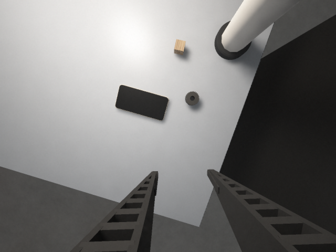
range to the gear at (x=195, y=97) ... 35.4 cm.
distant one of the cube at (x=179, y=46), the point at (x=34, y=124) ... The point at (x=34, y=124).
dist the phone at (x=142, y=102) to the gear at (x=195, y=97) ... 15.1 cm.
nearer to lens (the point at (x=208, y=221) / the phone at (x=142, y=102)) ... The phone at (x=142, y=102).
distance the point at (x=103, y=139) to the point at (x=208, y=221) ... 161.2 cm.
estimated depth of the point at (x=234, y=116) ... 37.4 cm.
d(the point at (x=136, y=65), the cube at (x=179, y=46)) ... 13.1 cm.
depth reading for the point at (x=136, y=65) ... 37.0 cm.
